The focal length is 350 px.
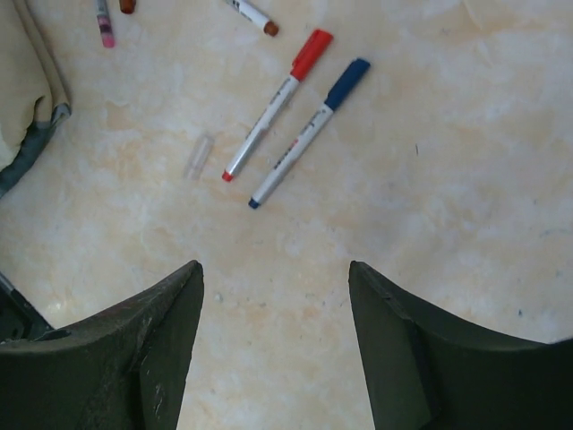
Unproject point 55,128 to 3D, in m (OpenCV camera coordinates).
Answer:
(-0.244, -0.095, 0.367)

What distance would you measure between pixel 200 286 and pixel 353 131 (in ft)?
0.59

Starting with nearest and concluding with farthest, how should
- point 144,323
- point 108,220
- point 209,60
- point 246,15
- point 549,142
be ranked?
point 144,323, point 549,142, point 246,15, point 209,60, point 108,220

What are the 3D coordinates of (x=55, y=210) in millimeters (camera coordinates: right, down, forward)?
(-249, -9, 376)

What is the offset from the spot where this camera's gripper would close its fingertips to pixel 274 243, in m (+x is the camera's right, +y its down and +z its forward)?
(-0.006, 0.001, 0.145)

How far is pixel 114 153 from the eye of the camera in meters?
0.34

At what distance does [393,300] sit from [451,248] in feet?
0.58

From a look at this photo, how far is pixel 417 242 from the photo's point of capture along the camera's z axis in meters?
0.26

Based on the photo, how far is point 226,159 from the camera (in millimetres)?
304

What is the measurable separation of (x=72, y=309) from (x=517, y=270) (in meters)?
0.42

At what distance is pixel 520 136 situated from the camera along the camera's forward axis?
231mm

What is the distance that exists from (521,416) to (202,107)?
1.008 ft

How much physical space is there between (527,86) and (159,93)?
293 millimetres

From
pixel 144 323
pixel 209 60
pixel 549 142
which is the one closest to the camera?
pixel 144 323

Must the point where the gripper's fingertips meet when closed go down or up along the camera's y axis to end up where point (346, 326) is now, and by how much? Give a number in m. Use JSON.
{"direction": "down", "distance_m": 0.066}

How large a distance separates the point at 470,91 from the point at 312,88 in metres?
0.11

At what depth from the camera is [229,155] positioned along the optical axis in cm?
30.3

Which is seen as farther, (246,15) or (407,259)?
(246,15)

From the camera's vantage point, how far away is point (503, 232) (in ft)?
0.78

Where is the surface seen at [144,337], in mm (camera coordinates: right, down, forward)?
(-34, 28, 82)

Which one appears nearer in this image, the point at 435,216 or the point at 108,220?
the point at 435,216

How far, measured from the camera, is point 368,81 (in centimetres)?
26.1

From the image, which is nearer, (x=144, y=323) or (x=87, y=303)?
(x=144, y=323)

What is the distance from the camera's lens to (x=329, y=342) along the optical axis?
0.28 m

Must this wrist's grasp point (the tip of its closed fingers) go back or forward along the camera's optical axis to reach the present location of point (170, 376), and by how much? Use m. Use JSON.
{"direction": "back", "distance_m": 0.047}

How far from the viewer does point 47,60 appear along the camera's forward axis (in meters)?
0.35

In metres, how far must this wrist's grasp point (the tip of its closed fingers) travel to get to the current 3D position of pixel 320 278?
0.14
